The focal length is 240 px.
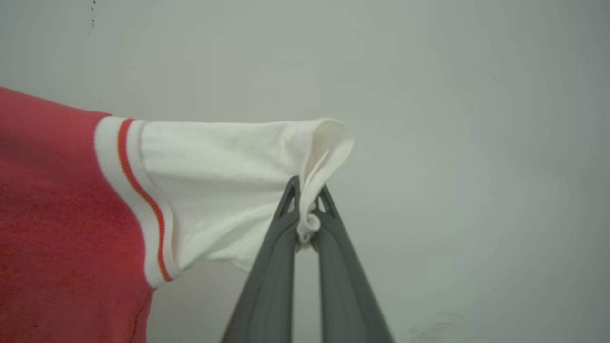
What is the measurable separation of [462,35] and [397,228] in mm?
290

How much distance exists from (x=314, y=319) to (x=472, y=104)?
439mm

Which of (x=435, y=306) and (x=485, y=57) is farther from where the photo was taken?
(x=435, y=306)

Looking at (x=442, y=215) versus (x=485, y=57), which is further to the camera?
(x=442, y=215)

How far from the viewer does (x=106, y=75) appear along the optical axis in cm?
31.7

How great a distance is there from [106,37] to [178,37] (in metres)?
0.102

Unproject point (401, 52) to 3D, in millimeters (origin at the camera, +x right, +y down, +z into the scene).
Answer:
(132, -159, 310)

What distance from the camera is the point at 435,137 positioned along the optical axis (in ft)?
1.100

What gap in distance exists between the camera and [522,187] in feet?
1.152

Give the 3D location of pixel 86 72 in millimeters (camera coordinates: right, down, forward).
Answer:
(-308, -138, 316)

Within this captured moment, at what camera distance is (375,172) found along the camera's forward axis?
348 mm

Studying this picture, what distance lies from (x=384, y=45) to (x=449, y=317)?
18.91 inches

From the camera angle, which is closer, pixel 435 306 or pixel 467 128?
pixel 467 128

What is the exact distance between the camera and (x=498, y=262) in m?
0.384

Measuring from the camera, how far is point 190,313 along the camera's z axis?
0.413 metres

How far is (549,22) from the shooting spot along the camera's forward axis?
31.4 centimetres

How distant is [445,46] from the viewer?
0.308 metres

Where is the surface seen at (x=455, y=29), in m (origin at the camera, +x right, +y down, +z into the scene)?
(0.204, -0.188, 0.302)

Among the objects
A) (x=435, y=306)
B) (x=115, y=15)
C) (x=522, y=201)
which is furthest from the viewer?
(x=435, y=306)

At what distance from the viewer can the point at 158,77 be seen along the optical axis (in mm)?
318

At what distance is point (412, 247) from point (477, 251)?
11.3cm

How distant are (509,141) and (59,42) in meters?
0.667

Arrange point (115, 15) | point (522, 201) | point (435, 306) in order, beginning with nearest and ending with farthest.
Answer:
1. point (115, 15)
2. point (522, 201)
3. point (435, 306)
